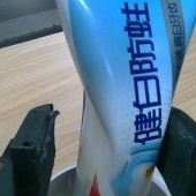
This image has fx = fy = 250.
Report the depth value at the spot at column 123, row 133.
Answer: Around 6.8 centimetres.
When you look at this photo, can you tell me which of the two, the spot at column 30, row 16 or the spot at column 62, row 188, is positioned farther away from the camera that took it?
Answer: The spot at column 30, row 16 is deeper.
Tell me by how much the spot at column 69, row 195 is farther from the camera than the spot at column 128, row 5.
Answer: My estimate is 7.0 centimetres.
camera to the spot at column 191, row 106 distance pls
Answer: It's about 30.3 centimetres away.
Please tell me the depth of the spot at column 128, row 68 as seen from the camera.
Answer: I'd estimate 6.5 centimetres.
